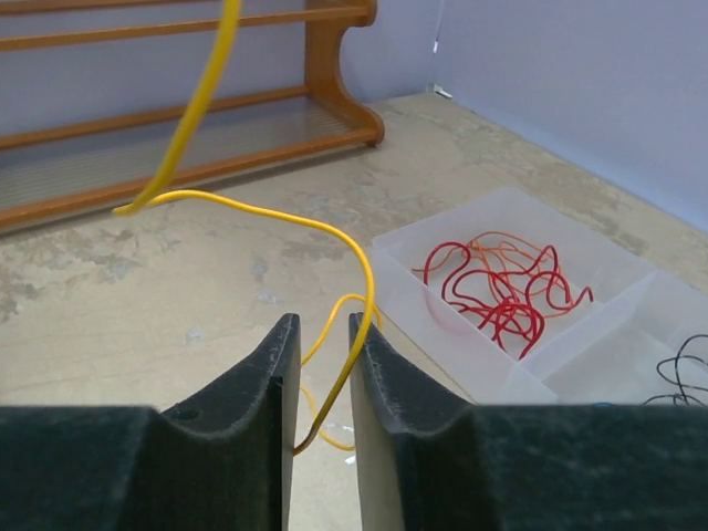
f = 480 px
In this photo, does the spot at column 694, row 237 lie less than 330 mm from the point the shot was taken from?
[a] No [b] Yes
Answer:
[a]
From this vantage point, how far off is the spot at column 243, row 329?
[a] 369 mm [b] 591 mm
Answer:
[a]
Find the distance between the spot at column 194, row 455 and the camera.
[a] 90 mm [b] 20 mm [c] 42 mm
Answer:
[c]
